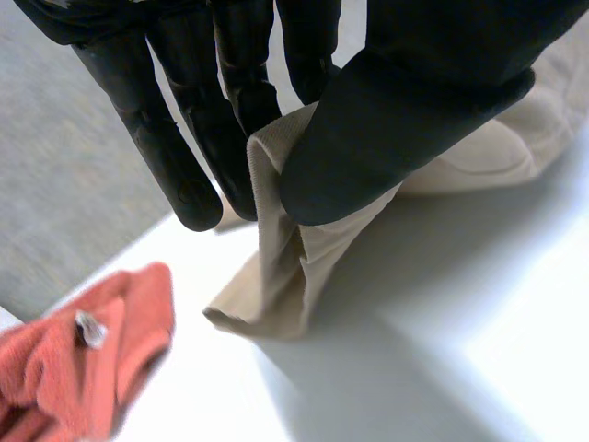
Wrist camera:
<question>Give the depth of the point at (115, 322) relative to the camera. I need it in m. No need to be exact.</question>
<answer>approximately 0.36 metres</answer>
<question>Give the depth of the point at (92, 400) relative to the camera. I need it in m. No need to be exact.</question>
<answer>approximately 0.27 metres</answer>
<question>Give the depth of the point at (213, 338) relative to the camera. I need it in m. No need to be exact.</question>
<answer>approximately 0.30 metres</answer>
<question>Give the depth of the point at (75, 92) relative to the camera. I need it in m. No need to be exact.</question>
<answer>approximately 0.62 metres</answer>
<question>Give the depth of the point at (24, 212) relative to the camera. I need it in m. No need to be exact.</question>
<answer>approximately 0.63 metres</answer>
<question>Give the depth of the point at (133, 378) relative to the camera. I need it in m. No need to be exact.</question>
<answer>approximately 0.29 metres</answer>
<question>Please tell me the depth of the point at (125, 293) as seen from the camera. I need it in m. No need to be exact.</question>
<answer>approximately 0.45 metres</answer>
